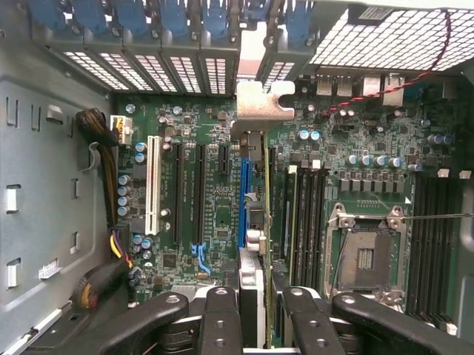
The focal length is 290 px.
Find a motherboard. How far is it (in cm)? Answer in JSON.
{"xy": [351, 166], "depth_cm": 26.9}
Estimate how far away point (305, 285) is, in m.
0.269
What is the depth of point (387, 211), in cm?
27.2
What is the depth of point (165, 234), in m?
0.265
